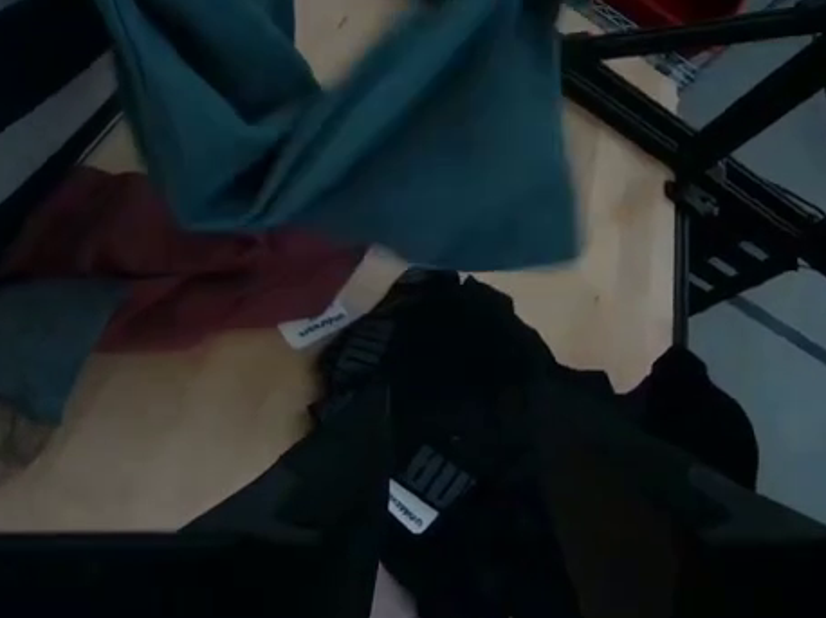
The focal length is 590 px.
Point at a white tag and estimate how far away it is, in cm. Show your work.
Location: (305, 332)
Opposite edges: (285, 338), (347, 313)
Apparent span = sqrt((347 - 285)**2 + (338 - 313)**2) = 67 px
Real span ~ 4.8 cm
Depth = focal length * real span / apparent span = 590 * 4.8 / 67 = 42.3 cm
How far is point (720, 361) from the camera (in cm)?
187.4
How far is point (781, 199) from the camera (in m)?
0.767
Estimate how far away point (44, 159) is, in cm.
27.0
